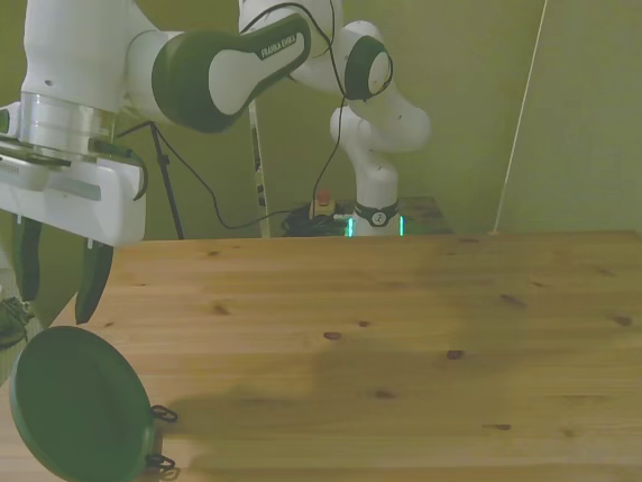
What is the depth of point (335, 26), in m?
0.69
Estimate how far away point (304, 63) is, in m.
0.76
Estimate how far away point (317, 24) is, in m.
0.64
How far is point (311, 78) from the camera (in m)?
0.77
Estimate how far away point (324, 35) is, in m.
0.67
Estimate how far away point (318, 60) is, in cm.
73.7
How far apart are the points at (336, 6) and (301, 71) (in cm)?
12.8
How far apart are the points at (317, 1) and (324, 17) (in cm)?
2.4
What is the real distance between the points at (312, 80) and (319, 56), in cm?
5.2
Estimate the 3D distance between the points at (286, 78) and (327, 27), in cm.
17.0
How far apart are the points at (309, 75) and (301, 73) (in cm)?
1.7
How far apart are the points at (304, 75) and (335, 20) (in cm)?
11.9
